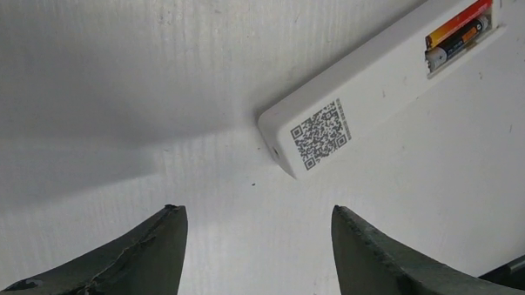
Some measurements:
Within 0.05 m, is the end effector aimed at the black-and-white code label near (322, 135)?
yes
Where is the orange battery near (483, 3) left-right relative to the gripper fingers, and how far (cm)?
right 12 cm
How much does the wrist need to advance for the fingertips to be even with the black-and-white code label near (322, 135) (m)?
0.05 m
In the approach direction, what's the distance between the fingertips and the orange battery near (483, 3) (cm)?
11 cm
